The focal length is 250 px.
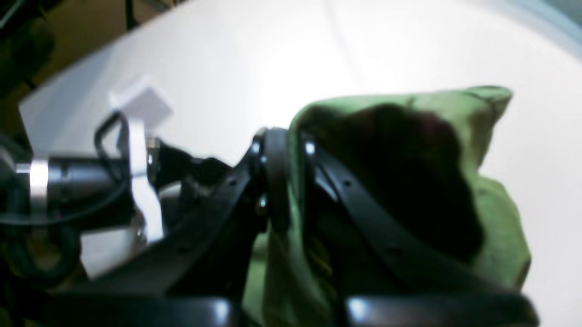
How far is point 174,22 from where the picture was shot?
44.2 centimetres

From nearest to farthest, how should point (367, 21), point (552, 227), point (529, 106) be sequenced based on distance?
point (552, 227)
point (529, 106)
point (367, 21)

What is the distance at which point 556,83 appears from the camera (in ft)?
1.00

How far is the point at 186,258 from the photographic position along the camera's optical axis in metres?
0.05

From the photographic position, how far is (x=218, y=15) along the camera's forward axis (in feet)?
1.44

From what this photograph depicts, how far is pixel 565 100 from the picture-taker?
0.29m

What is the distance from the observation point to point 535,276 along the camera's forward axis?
0.21 metres

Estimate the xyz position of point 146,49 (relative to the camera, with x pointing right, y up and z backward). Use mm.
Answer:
(-243, 191, -414)

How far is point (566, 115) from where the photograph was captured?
0.927 feet

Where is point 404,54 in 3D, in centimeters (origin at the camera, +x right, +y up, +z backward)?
(16.0, 15.5, -35.3)

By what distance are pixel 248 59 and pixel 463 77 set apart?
0.977 feet

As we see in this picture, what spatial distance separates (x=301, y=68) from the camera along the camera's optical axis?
359mm

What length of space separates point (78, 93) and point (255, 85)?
11.08 inches

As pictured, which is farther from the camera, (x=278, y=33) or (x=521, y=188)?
(x=278, y=33)

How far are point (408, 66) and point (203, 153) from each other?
296mm

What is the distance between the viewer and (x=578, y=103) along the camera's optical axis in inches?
11.40

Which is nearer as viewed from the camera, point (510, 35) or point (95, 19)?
point (510, 35)

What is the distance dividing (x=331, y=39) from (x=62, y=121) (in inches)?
16.46

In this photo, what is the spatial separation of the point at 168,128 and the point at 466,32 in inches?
17.53

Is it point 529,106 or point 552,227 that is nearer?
point 552,227

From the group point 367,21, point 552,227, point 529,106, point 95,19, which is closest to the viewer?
point 552,227

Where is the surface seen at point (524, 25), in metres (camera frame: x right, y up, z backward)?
(0.341, 0.203, -0.358)

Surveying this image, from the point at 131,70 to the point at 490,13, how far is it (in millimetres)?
565
